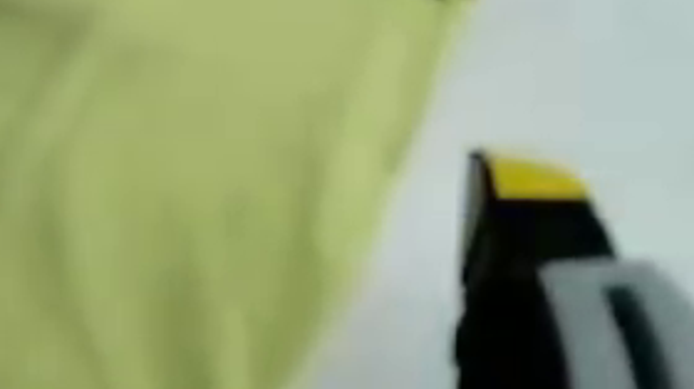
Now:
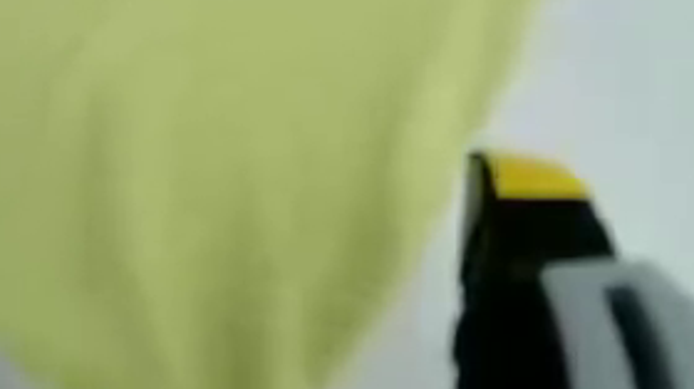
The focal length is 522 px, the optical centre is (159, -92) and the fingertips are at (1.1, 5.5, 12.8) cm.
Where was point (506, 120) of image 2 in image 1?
[426, 160]
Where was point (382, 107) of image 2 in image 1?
[305, 159]
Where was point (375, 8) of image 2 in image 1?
[295, 66]
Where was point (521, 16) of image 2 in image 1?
[438, 60]
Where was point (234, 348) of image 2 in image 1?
[187, 380]
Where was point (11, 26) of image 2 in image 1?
out of view
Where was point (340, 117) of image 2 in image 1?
[266, 171]
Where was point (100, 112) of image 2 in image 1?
[50, 169]
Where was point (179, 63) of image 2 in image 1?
[119, 124]
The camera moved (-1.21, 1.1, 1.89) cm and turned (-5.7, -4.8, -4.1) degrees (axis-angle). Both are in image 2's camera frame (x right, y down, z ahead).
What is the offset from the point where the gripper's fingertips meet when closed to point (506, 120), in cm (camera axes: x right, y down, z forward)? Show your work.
In image 1: (426, 160)
Lens distortion: too large to triangulate
Depth ≈ 13.5 cm
Right of the camera ≈ 11.5 cm
Down from the camera ≈ 7.0 cm
Offset = (right, down, depth) - fingertips = (11.5, 7.0, 13.5) - (1.1, 5.5, 12.8) = (10.4, 1.5, 0.7) cm
Would closing now pinch that exact spot? no
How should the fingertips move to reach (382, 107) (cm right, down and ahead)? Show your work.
In image 1: (305, 159)
Lens distortion: too large to triangulate
Depth ≈ 14.9 cm
Right of the camera ≈ 7.2 cm
Down from the camera ≈ 6.4 cm
Offset = (right, down, depth) - fingertips = (7.2, 6.4, 14.9) - (1.1, 5.5, 12.8) = (6.1, 0.9, 2.1) cm
Would closing now pinch that exact spot? no
